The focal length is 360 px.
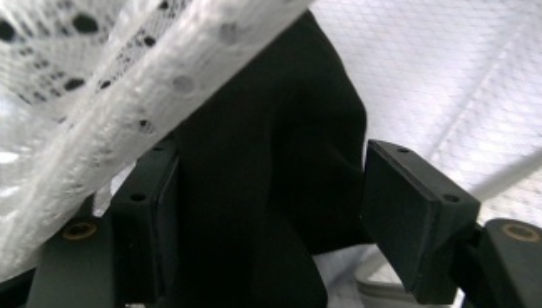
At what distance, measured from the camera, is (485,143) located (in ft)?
0.518

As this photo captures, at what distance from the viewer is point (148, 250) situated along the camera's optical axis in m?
0.072

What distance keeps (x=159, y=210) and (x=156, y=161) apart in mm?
21

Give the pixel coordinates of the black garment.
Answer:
[266, 200]

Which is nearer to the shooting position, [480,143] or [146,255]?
[146,255]

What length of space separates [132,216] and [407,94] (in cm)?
14.3

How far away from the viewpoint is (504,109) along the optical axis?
163mm

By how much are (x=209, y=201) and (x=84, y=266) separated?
37 mm

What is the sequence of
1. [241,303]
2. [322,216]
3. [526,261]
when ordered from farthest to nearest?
1. [322,216]
2. [241,303]
3. [526,261]

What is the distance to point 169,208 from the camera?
82mm

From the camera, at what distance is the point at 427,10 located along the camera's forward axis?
7.64 inches

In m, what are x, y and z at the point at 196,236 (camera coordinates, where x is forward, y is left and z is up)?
(0.089, 0.019, -0.021)

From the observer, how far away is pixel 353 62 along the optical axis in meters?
0.185

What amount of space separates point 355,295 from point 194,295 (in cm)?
7.2

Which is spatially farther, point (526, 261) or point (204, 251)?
point (204, 251)

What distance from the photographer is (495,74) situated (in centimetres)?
17.1

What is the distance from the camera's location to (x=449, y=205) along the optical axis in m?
0.073

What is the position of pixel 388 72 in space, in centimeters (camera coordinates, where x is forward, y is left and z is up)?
(18.0, -5.7, 3.9)
